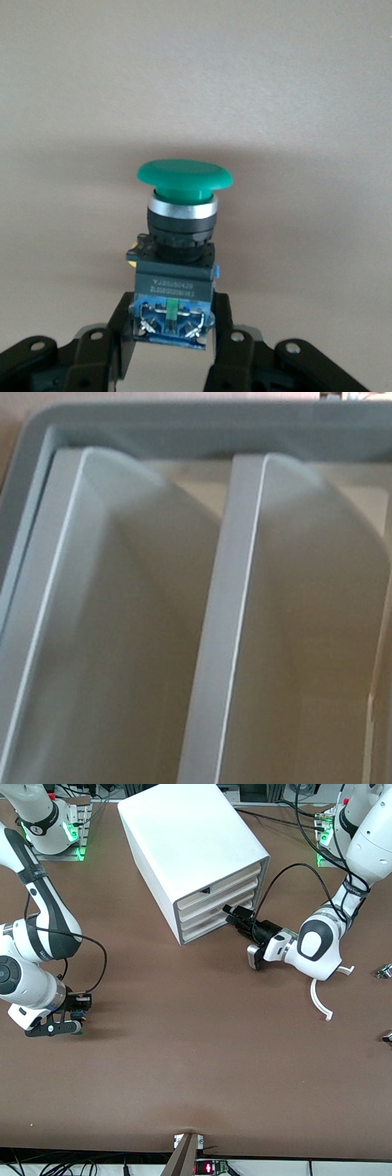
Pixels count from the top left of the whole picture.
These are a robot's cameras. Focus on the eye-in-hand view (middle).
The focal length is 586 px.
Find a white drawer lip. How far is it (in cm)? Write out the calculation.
Position in the image: (207, 741)
Edges: (184, 731), (224, 737)
Apparent size = √((224 − 184)² + (737 − 731)²) = 40 px
Physical size ≈ 1.2 cm
Depth = focal length × physical size ÷ apparent size = 586 × 1.2 ÷ 40 = 17.6 cm
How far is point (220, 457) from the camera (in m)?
0.21
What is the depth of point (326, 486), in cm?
21.4
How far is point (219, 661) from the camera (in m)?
0.18
